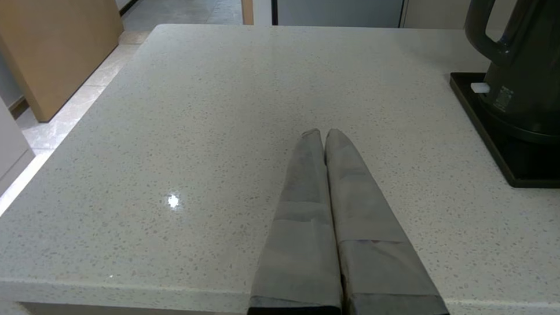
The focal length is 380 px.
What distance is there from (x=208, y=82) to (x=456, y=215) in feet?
1.366

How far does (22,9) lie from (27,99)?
44.8 cm

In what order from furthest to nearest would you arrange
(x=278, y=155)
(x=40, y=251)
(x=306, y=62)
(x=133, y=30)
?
1. (x=133, y=30)
2. (x=306, y=62)
3. (x=278, y=155)
4. (x=40, y=251)

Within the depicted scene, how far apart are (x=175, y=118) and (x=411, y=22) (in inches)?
65.89

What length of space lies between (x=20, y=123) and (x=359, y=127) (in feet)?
7.318

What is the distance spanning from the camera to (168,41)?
73.6 centimetres

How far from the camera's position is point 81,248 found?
0.373 m

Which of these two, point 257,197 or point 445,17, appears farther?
point 445,17

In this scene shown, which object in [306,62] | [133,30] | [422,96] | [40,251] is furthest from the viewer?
[133,30]

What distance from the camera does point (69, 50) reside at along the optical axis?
2324mm

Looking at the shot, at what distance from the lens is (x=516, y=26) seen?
43.0 cm

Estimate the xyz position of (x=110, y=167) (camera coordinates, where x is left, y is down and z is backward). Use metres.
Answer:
(0.204, 0.012, -0.459)

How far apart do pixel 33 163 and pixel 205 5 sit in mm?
2477

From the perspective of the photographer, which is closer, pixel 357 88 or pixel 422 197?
pixel 422 197

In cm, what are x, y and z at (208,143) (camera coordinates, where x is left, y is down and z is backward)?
(9.2, -1.8, -49.0)

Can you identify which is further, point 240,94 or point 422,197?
point 240,94

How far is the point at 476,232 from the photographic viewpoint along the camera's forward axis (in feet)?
1.215

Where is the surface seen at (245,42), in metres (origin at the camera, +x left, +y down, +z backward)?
(0.065, -0.222, -0.731)

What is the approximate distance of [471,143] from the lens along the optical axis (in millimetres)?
476

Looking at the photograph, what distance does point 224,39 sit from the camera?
2.434ft

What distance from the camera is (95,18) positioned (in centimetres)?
264.7

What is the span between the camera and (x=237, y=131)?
509 mm

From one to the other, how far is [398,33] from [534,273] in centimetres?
53.8
